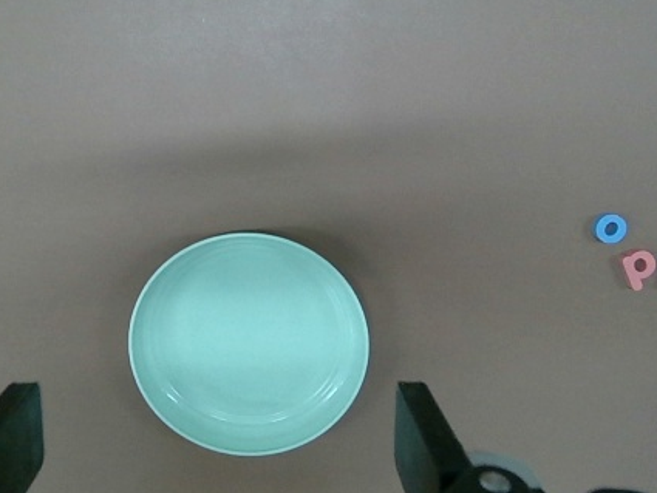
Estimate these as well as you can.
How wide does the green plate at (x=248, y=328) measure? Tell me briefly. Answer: 19.6 centimetres, roughly.
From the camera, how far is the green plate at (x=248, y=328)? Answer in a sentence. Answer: That's 50.8 centimetres.
